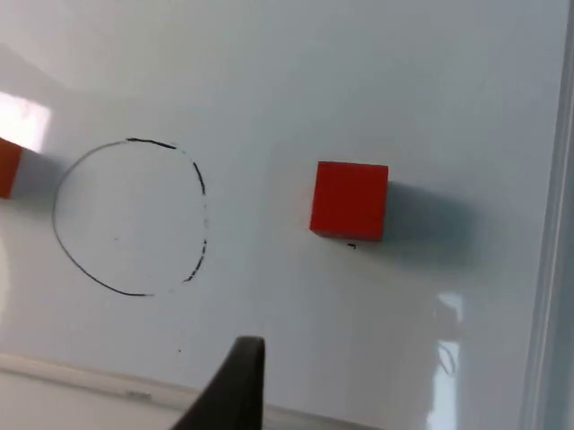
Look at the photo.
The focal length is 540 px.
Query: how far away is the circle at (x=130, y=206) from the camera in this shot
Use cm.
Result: 46.0 cm
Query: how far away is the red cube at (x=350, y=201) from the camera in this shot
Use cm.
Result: 36.8 cm
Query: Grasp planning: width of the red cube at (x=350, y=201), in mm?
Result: 48 mm
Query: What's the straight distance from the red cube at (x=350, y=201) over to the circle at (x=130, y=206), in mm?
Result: 196 mm
